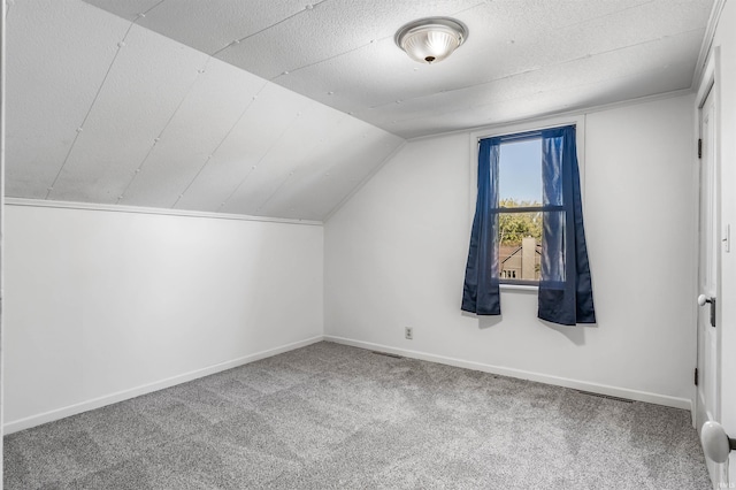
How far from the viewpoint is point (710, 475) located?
2.09 m

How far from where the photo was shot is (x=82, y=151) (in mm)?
2484

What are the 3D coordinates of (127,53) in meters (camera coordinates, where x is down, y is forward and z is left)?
(-0.92, 2.09, 1.15)

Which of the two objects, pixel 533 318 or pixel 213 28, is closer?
pixel 213 28

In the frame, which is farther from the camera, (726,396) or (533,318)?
(533,318)

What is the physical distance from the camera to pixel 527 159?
3686mm

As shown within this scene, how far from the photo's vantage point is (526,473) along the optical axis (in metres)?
2.15

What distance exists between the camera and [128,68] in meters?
2.16

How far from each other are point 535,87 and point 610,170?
2.91ft

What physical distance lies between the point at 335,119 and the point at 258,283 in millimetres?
1705

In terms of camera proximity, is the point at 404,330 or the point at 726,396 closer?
the point at 726,396

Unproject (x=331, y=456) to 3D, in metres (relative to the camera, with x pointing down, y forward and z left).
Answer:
(1.12, 2.31, 0.19)

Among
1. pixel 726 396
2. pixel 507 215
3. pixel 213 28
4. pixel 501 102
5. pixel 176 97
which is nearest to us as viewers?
pixel 726 396

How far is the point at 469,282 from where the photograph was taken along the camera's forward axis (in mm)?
3711

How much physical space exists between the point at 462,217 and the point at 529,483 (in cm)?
223

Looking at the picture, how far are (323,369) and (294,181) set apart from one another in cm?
165

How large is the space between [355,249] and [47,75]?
297 centimetres

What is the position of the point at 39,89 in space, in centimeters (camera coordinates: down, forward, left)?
(-73, 204, 154)

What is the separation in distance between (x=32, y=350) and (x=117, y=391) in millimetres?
617

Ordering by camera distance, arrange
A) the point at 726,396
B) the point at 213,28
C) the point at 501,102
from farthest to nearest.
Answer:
the point at 501,102 > the point at 213,28 > the point at 726,396

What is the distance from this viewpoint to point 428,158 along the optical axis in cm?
402

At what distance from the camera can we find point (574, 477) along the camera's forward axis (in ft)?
6.92

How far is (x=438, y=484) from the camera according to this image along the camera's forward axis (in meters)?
2.05
